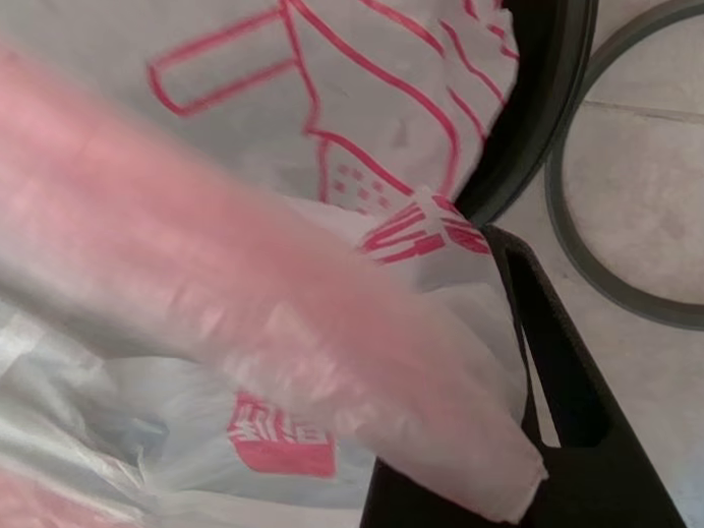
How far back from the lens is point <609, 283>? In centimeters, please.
About 51.7 cm.

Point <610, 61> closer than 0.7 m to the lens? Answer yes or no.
Yes

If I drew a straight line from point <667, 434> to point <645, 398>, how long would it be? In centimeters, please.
approx 4.5 cm

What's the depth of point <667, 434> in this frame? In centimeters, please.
Maybe 56.3 cm.

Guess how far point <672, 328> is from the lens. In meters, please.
That's 0.519 m.

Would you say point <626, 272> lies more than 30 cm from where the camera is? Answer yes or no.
Yes

